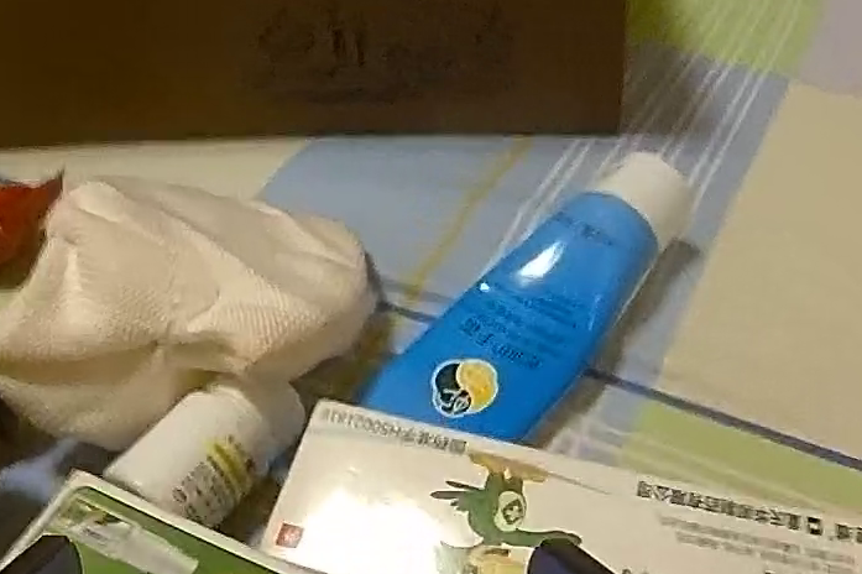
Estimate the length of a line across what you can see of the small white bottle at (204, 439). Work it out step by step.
True size ≈ 2.6 cm
Edges: (174, 406), (250, 488)
Apparent size = √((250 - 174)² + (488 - 406)²) = 112 px
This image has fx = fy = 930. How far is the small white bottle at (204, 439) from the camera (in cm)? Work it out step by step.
Depth = focal length × true size / apparent size = 930 × 2.6 / 112 = 21.6 cm
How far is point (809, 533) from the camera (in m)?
0.16
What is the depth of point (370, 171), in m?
0.32
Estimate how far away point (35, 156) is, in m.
0.36
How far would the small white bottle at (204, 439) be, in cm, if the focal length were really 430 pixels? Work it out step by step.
Depth = focal length × true size / apparent size = 430 × 2.6 / 112 = 10.0 cm
